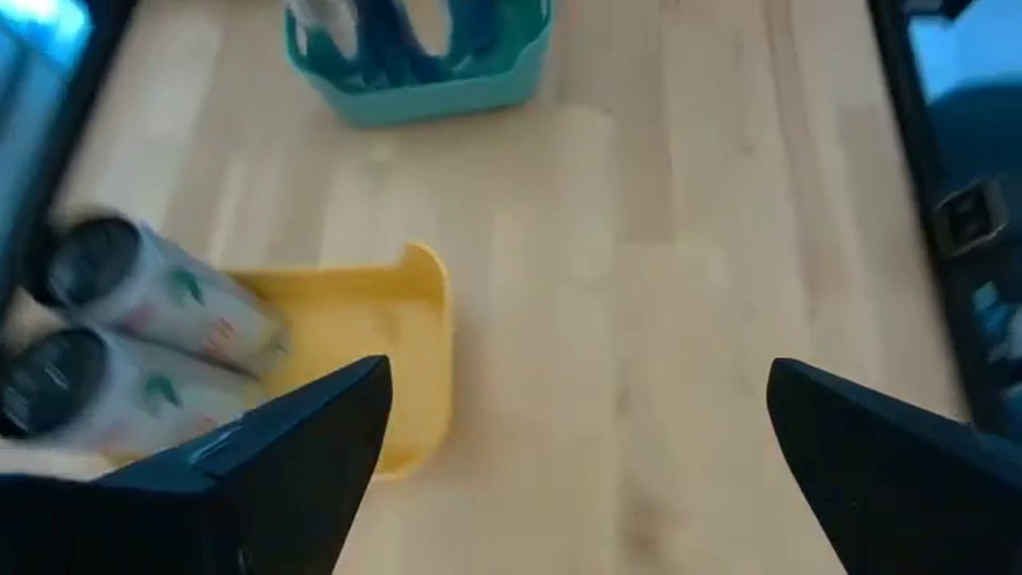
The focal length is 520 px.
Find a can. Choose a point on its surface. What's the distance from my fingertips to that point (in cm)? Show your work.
Where the fingertips would meet: pixel (563, 383), depth ≈ 11.0 cm
Can: pixel (104, 393), depth ≈ 22.8 cm
Forward = object depth − fingertip depth = 22.8 − 11.0 = 11.8 cm
Right of the fingertips ≈ -19.3 cm
Down from the fingertips ≈ 2.6 cm
Total distance = √(forward² + right² + down²) = √(11.8² + (-19.3)² + 2.6²) = 22.8 cm
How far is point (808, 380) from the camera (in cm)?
9.1
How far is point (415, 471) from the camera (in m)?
0.36
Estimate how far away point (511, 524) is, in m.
0.34
